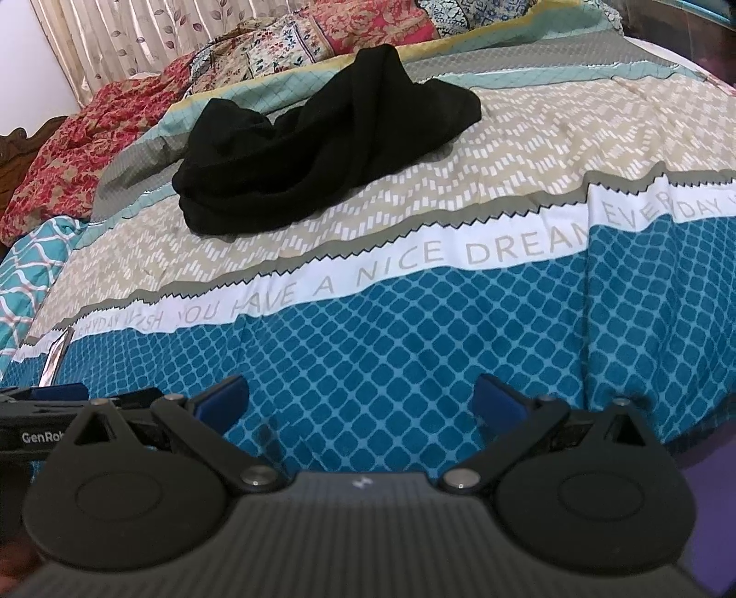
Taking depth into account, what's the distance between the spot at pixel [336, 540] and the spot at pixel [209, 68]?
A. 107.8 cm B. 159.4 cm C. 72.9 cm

A

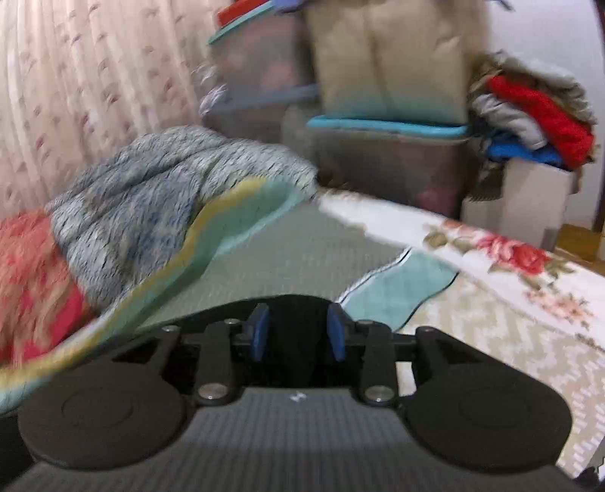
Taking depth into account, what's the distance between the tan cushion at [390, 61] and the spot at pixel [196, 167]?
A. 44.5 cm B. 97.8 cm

A

